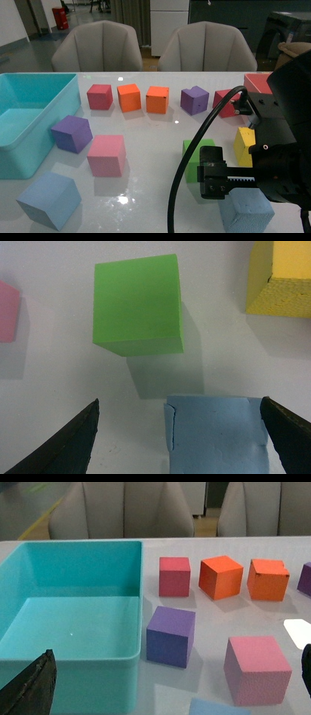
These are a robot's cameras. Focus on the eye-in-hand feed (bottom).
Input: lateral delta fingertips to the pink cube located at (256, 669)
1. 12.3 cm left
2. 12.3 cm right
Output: 2
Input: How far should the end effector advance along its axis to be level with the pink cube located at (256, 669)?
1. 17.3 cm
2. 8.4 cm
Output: 1
